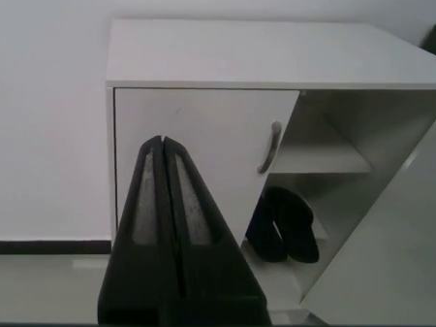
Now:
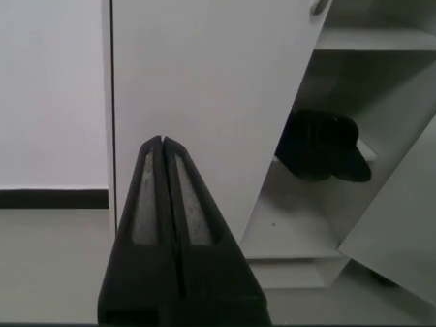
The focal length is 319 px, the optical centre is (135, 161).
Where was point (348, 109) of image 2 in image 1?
[309, 188]
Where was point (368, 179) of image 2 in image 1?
[316, 260]
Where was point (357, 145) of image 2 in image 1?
[311, 226]
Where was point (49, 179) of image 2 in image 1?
[62, 232]
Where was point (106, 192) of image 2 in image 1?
[109, 242]
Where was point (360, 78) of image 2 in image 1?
hidden
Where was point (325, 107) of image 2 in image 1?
[292, 180]
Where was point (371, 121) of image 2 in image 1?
[323, 207]
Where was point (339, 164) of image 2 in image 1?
[295, 246]
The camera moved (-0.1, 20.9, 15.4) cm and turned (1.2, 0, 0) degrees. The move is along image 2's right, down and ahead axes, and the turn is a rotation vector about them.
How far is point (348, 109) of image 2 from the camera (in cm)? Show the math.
Match in image 1: (309, 188)
Lens distortion: small
With the camera's turn undone = (309, 188) rotated by (-1.2, 0, 0) degrees = (309, 195)
Disparity in y = 195 − 109 = 86 px
Pixels from centre = 195 − 161 = 34 px
Depth = (focal length × move down − pixels from centre × move ahead) / disparity = (319 × 20.9 − 34 × 15.4) / 86 = (6667.1 − 523.6) / 86 = 6143.5 / 86 = 71.4 cm
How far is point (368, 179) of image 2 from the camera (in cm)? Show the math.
Match in image 1: (316, 260)
Lens distortion: small
With the camera's turn undone = (316, 260) rotated by (-1.2, 0, 0) degrees = (317, 267)
Disparity in y = 267 − 179 = 88 px
Pixels from centre = 267 − 161 = 106 px
Depth = (focal length × move down − pixels from centre × move ahead) / disparity = (319 × 20.9 − 106 × 15.4) / 88 = (6667.1 − 1632.4) / 88 = 5034.7 / 88 = 57.2 cm
